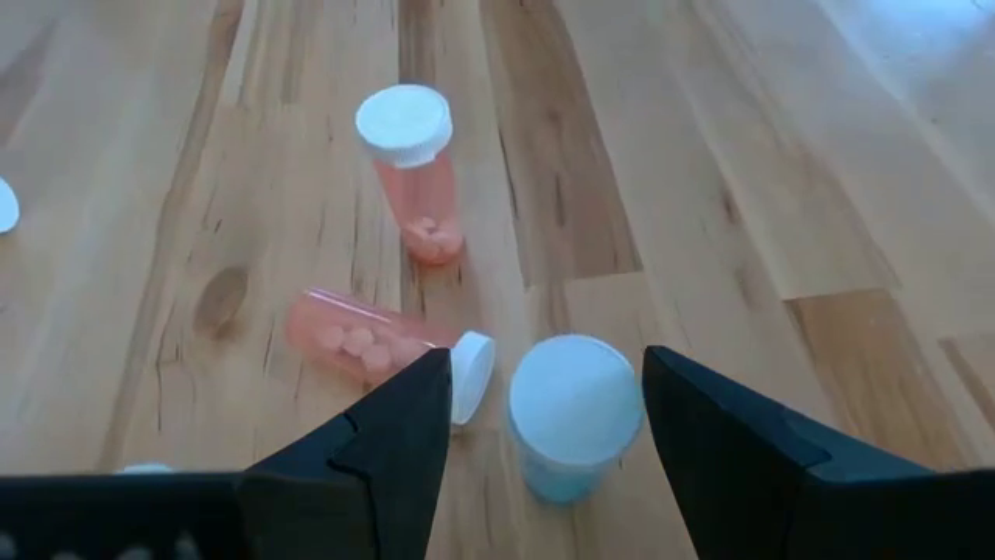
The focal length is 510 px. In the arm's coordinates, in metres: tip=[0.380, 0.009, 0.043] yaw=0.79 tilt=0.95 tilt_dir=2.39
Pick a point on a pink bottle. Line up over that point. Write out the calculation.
Pink bottle: at (401, 115)
Spot straight below the gripper: (555, 366)
Error right in the image: about -0.039 m
Error up in the image: about 0.069 m
Image right, in the arm's axes = (cos(yaw), sin(yaw)) = (cos(0.79), sin(0.79)) = (0.704, 0.710)
Image up, in the arm's axes = (-sin(yaw), cos(yaw)) = (-0.710, 0.704)
Move = error right * image right + error up * image up = -0.039 * (0.704, 0.710) + 0.069 * (-0.710, 0.704) = (-0.076, 0.021) m
Target = tip + move = (0.380, 0.009) + (-0.076, 0.021) = (0.304, 0.030) m
Distance to move = sqrt((-0.076)^2 + 0.021^2) = 0.079 m
Already lined up (within 0.02 m)? 0.079 >= 0.02, so no
